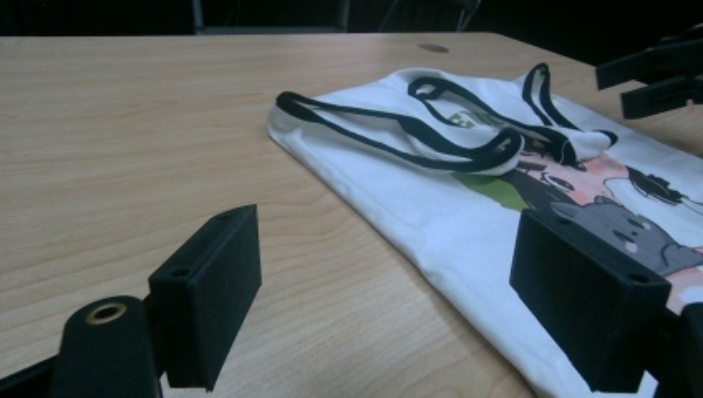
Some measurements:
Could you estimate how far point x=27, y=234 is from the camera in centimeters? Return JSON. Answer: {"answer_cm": 16.1}
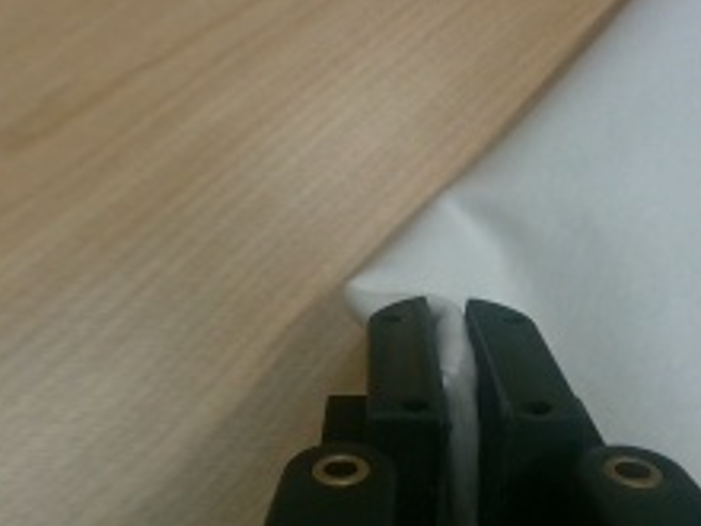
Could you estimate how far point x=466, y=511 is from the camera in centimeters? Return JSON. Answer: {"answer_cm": 8.5}
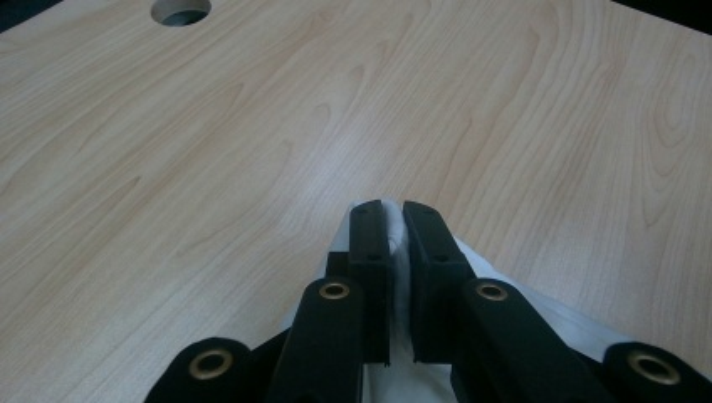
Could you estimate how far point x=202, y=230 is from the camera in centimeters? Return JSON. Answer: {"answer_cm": 20.9}
